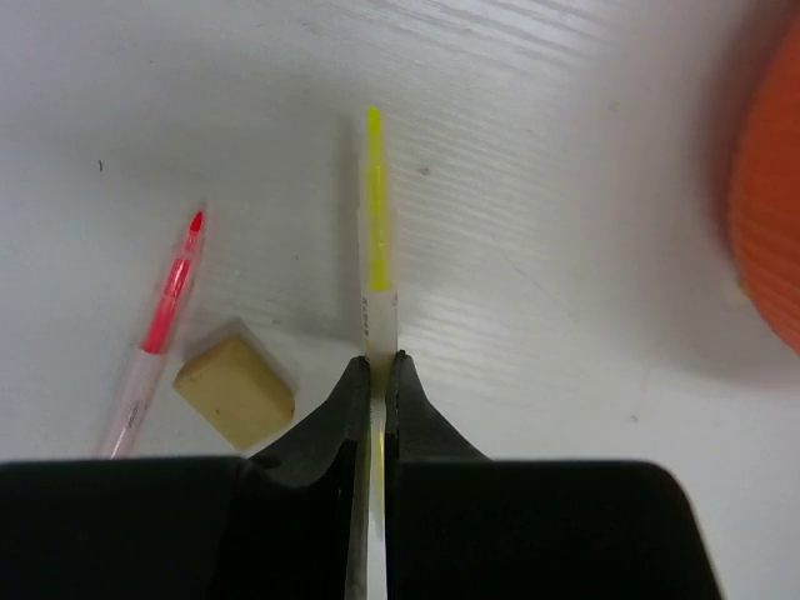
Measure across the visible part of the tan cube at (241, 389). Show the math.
Actual size ≈ 2.6 cm
Endpoints: (208, 422), (267, 364)
Size in pixels = sqrt((267 - 208)^2 + (422 - 364)^2) = 83 px
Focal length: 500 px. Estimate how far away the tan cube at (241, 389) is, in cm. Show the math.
Distance = focal length * actual size / size in pixels = 500 * 2.6 / 83 = 15.7 cm
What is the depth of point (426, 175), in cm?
13.9
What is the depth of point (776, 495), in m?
0.212
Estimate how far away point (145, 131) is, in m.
0.127
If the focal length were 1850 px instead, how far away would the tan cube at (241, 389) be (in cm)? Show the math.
Distance = focal length * actual size / size in pixels = 1850 * 2.6 / 83 = 58.0 cm
